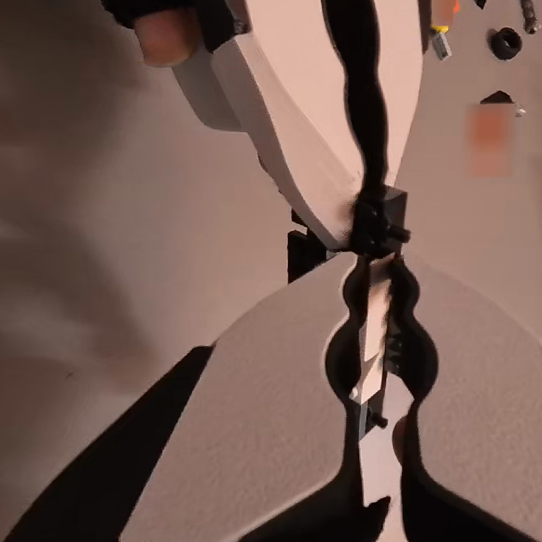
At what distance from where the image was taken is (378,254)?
134 millimetres

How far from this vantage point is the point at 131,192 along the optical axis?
9.68 inches

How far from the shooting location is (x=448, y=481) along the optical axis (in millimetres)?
66

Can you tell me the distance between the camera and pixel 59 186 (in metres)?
0.236

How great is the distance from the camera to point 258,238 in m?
0.266

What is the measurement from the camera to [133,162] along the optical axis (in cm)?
24.9

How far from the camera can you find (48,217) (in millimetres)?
232

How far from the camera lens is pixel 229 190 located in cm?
26.4

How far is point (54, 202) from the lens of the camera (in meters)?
0.234
